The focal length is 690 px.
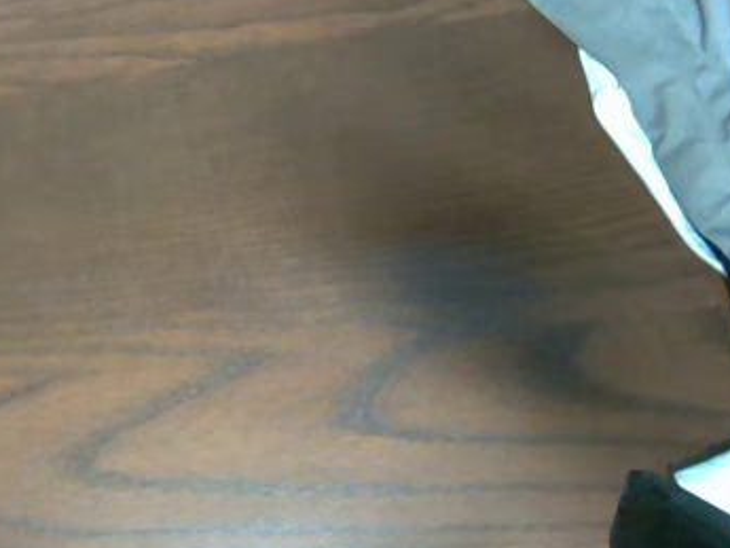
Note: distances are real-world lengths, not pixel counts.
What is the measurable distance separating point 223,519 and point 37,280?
6.45 inches

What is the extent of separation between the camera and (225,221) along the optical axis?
0.36 metres

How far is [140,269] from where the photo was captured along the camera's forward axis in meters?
0.36

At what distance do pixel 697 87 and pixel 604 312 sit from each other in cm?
11.7

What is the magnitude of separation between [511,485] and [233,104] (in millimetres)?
245

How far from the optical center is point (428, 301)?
347 mm

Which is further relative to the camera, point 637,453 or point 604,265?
point 604,265

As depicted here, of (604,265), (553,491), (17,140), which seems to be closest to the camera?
(553,491)

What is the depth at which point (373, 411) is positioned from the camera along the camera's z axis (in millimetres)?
331

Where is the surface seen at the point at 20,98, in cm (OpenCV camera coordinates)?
(-20.9, -10.7, 39.2)

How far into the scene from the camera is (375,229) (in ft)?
1.18

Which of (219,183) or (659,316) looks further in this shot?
(219,183)

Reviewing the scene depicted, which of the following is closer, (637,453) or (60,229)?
(637,453)

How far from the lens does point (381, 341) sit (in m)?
0.34

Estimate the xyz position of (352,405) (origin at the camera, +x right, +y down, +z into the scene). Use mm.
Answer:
(-7, 63, 333)

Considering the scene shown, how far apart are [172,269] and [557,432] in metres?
0.20

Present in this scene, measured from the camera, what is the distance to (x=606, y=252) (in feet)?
1.15

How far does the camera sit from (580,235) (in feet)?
1.16

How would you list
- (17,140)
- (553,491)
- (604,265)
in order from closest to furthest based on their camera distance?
(553,491) < (604,265) < (17,140)

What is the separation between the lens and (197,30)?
39.9cm

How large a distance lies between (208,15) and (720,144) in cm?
28.2

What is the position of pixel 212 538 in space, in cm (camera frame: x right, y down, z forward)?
(-7.2, 12.4, 31.5)

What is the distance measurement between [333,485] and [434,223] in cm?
13.9
